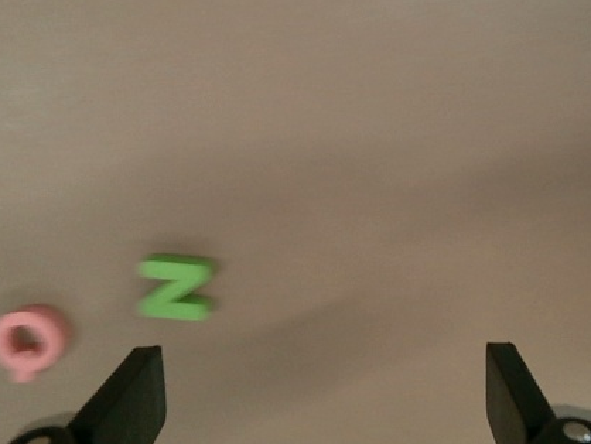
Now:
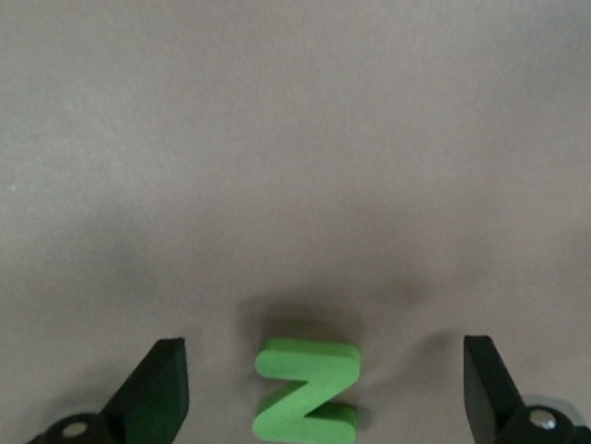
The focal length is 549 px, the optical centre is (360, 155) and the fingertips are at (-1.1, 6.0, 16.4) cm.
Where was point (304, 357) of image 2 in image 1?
[176, 265]
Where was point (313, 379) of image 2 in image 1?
[180, 278]
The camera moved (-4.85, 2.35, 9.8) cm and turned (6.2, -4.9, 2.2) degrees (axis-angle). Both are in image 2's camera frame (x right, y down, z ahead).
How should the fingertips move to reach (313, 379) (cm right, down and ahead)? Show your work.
In image 1: (180, 278)
Lens distortion: small
Without the rotation = (180, 278) rotated by (-6.2, 4.9, -2.2) degrees = (232, 344)
Parallax in x = 232 − 313 = -81 px
Pixels from centre = 232 − 360 = -128 px
Depth = (focal length × move right − pixels from centre × move ahead) / parallax = (549 × (-4.85) − (-128) × 9.8) / (-81) = (-2662.65 − (-1254.4)) / (-81) = -1408.25 / (-81) = 17.4 cm
Right of the camera = (x − centre x) × depth / focal length = (313 − 360) × 17.4 / 549 = -1.5 cm
Down from the camera = (y − centre y) × depth / focal length = (379 − 155) × 17.4 / 549 = 7.1 cm
Offset = (right, down, depth) − fingertips = (-1.5, 7.1, 17.4) − (-1.1, 6.0, 16.4) = (-0.4, 1.1, 1.0) cm
Between the fingers? maybe
